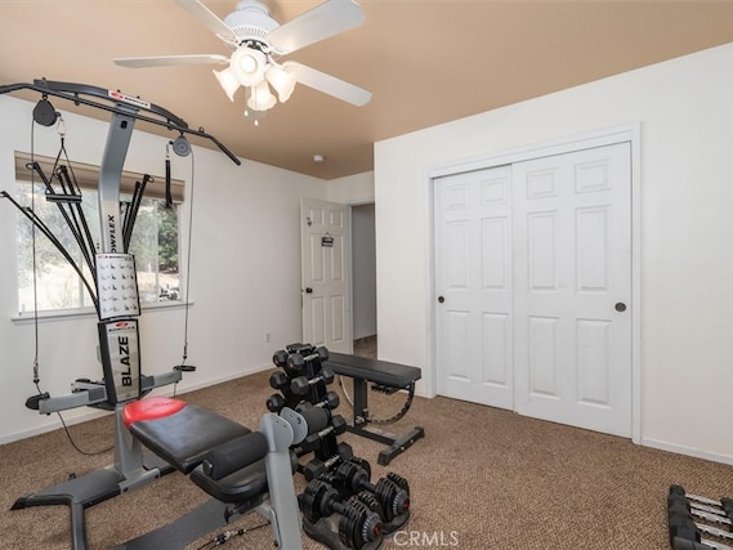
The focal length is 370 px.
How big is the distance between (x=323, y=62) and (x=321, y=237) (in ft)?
8.24

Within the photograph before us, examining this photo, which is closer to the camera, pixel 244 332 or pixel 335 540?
pixel 335 540

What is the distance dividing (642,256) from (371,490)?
87.1 inches

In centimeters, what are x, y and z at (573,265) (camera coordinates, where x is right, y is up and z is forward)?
(152, 7, 267)

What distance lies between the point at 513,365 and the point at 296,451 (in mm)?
1892

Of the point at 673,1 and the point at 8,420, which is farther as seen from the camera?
the point at 8,420

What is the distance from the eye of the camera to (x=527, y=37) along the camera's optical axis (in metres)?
2.04

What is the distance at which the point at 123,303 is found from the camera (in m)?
2.14

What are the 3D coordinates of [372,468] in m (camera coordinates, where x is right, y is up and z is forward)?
(0.04, -1.15, 2.19)

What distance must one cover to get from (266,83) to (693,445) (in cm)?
322

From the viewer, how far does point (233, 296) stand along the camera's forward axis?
4.09 metres

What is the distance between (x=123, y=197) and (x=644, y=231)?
162 inches

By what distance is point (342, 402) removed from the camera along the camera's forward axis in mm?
3340

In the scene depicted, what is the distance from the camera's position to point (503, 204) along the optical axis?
3.02 metres

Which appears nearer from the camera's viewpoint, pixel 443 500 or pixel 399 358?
pixel 443 500

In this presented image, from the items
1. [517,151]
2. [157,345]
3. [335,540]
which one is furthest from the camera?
[157,345]

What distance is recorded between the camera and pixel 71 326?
116 inches

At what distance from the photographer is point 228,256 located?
404 centimetres

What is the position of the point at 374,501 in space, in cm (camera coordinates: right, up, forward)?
(3, -98, 159)

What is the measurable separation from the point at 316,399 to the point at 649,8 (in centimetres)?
262

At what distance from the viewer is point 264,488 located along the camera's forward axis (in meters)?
1.37

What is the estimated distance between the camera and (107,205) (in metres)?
2.16

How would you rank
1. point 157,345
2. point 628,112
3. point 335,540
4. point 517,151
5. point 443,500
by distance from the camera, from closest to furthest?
point 335,540
point 443,500
point 628,112
point 517,151
point 157,345
